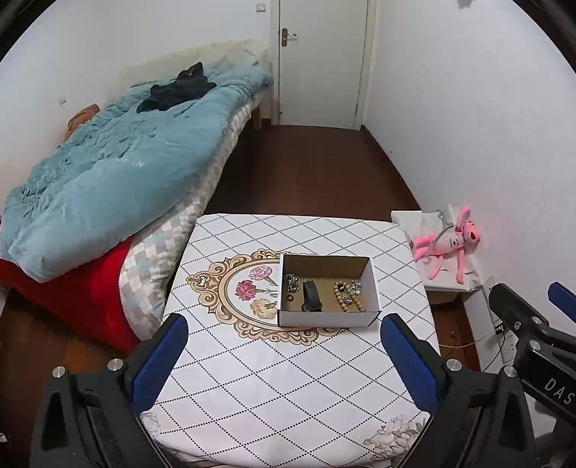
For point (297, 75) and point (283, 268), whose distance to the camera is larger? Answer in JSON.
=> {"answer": "point (297, 75)"}
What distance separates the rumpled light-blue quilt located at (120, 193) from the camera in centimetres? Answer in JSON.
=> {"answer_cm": 44.7}
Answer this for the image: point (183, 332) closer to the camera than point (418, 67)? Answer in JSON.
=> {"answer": true}
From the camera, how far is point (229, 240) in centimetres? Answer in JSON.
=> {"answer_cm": 56.2}
